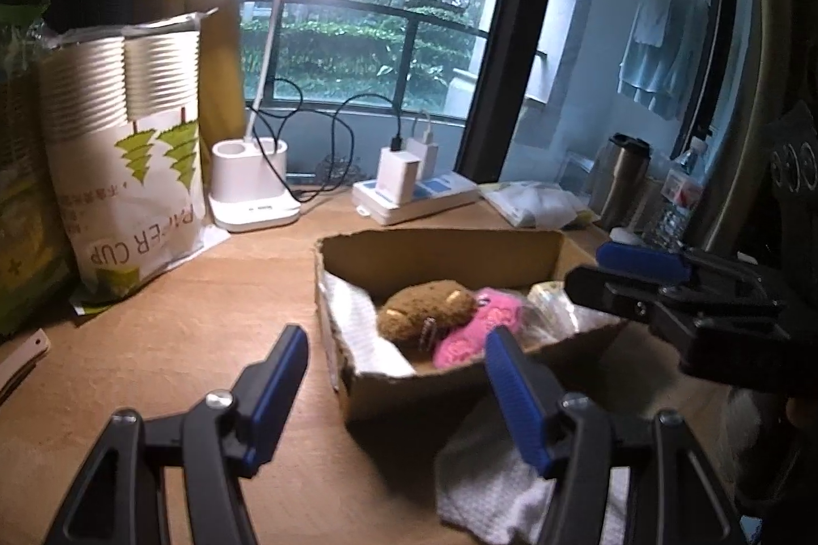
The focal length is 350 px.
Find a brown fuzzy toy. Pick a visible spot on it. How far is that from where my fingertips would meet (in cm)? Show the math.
Where the fingertips would meet: at (392, 336), depth: about 13.1 cm
Brown fuzzy toy: at (448, 303), depth: about 24.5 cm
Ahead = object depth - fingertip depth = 24.5 - 13.1 = 11.4 cm
Right of the fingertips: about 3.9 cm
Down from the fingertips: about 0.7 cm
Straight-line distance = sqrt(ahead^2 + right^2 + down^2) = sqrt(11.4^2 + 3.9^2 + 0.7^2) = 12.1 cm
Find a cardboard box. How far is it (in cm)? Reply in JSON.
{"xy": [382, 262], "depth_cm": 28.6}
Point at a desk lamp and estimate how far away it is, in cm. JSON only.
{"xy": [249, 198], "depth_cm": 37.5}
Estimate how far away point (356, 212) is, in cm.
43.7
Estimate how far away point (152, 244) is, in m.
0.241
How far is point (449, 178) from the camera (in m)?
0.525
